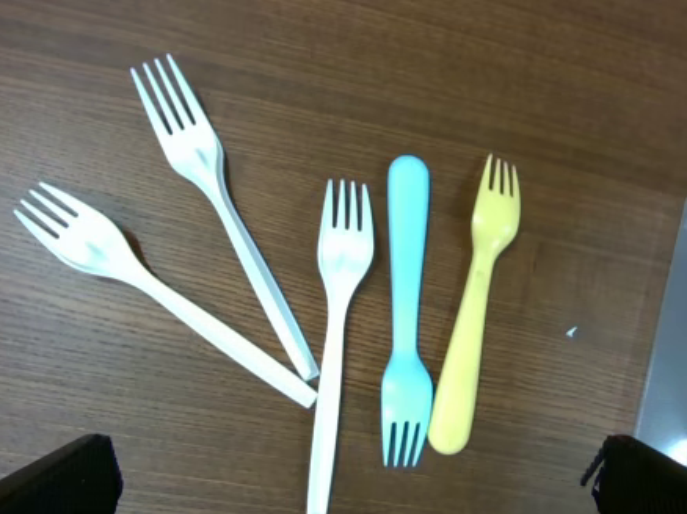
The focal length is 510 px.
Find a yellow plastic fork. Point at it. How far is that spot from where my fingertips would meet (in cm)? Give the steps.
Where the fingertips would meet: pixel (355, 460), depth ≈ 9.5 cm
Yellow plastic fork: pixel (497, 199), depth ≈ 26.7 cm
Forward = object depth - fingertip depth = 26.7 - 9.5 = 17.2 cm
Right of the fingertips ≈ 7.3 cm
Down from the fingertips ≈ -7.6 cm
Total distance = sqrt(forward^2 + right^2 + down^2) = sqrt(17.2^2 + 7.3^2 + (-7.6)^2) = 20.2 cm
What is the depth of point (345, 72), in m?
0.28
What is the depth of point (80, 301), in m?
0.24
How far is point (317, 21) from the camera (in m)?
0.28
